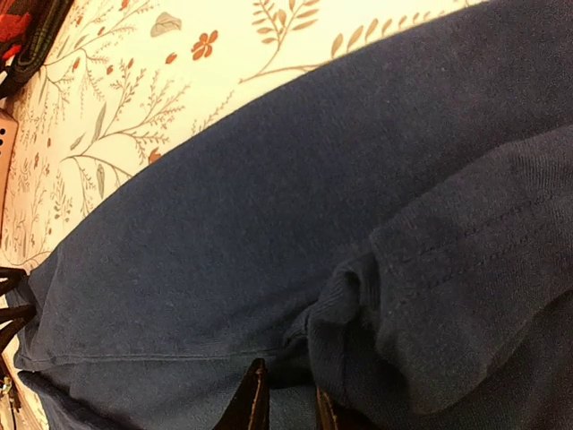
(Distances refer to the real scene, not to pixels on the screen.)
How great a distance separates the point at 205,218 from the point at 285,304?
4.6 centimetres

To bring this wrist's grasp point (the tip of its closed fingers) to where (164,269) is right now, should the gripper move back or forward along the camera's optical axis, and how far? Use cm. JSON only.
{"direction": "forward", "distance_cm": 3.4}

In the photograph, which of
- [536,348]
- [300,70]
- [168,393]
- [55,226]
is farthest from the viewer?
[55,226]

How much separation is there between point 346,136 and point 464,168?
0.04 metres

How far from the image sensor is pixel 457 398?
0.225ft

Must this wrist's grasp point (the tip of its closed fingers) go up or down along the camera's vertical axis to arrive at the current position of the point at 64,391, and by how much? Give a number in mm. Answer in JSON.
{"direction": "down", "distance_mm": 103}

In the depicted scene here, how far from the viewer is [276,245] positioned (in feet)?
0.35

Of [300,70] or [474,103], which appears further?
[300,70]

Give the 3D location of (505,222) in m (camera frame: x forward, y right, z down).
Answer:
(0.069, 0.060, 0.003)

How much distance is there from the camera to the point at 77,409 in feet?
0.55

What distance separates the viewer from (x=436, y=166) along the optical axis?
0.08 m

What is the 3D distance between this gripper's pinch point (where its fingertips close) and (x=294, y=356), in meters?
0.006

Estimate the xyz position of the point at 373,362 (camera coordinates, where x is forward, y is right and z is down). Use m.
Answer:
(0.085, 0.027, 0.046)

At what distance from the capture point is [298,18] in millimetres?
106

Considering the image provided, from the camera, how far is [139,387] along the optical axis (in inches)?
5.40

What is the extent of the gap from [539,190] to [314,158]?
7.2 cm

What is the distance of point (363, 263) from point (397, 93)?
0.06 metres

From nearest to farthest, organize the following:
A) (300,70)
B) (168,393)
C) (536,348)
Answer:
(536,348), (300,70), (168,393)

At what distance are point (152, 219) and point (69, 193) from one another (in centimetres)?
11.2

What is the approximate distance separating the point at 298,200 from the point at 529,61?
93 millimetres

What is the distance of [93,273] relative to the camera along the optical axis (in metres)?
0.15

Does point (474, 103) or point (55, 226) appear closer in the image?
point (474, 103)

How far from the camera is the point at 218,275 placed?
0.377 feet

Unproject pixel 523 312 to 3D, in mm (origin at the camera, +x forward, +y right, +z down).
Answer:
(64, 65, 27)

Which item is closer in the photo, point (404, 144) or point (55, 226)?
point (404, 144)

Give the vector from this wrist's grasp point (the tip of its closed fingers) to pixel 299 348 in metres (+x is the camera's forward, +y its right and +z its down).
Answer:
(0.005, 0.002, -0.006)

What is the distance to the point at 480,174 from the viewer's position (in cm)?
7.4
